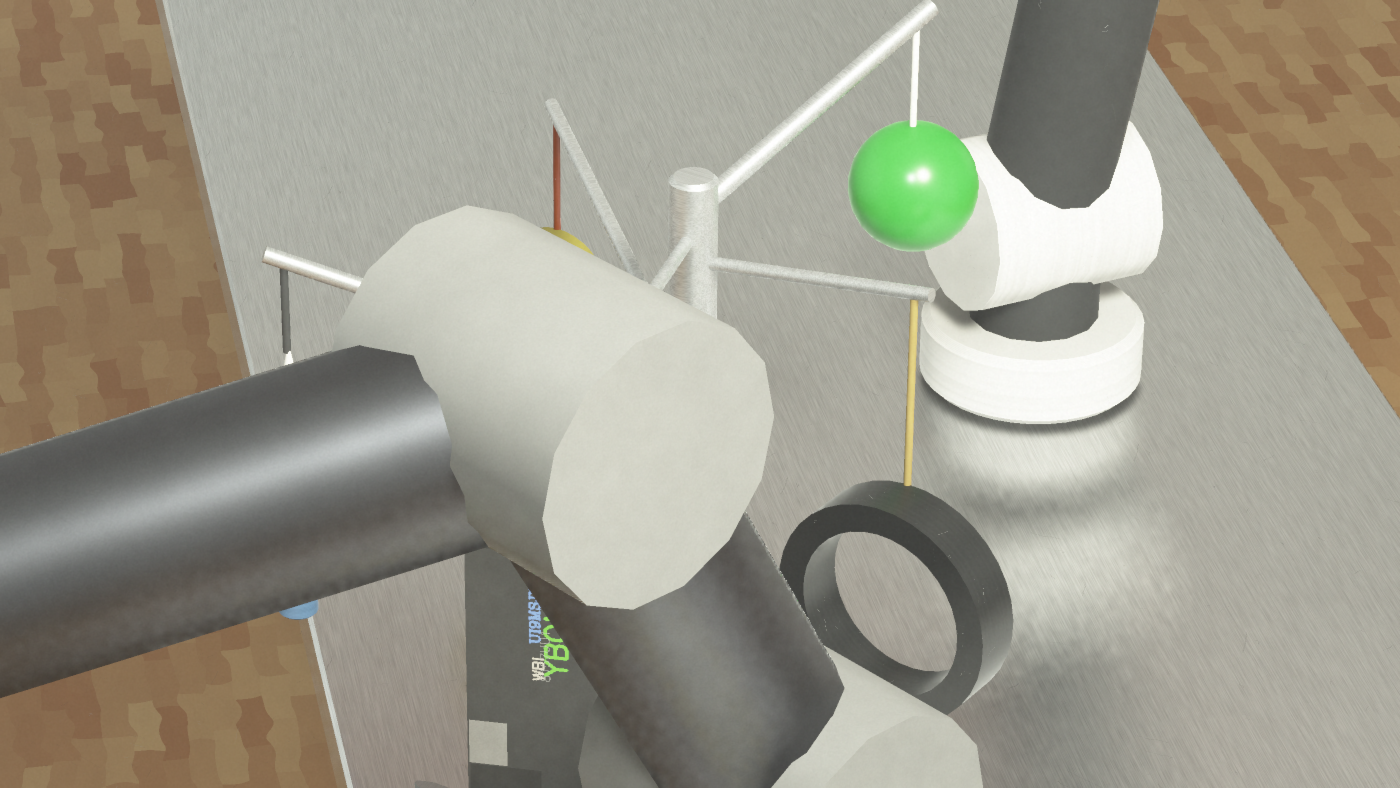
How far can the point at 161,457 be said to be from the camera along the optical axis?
1.37 m

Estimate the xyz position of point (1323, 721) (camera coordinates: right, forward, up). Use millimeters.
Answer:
(269, 1934, -141)

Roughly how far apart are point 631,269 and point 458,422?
595 mm

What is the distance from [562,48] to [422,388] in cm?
117.5

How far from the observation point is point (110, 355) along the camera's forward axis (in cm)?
362.3

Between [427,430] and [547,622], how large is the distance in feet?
1.05

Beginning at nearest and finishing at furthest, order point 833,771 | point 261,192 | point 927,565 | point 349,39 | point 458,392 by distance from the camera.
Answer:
point 458,392 < point 833,771 < point 927,565 < point 261,192 < point 349,39

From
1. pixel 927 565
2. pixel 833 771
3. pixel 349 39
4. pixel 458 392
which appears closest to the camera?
pixel 458 392

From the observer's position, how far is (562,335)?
53.23 inches

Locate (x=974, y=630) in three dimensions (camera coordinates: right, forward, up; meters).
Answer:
(0.112, 1.837, -0.097)

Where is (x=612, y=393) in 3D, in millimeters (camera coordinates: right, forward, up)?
(-26, 1341, 0)

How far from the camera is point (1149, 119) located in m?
2.46

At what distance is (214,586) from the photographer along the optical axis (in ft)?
4.51

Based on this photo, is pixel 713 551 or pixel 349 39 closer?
pixel 713 551

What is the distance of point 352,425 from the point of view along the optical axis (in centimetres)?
136.8

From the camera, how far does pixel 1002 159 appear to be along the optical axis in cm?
211.5

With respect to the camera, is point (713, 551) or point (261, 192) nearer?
point (713, 551)

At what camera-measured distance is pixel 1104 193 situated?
2.13 m

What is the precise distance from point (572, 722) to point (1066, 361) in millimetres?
518

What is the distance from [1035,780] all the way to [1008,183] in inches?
13.41

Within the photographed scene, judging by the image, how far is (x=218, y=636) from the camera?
3255 millimetres

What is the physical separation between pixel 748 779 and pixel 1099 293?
72.3 cm

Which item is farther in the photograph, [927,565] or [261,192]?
[261,192]
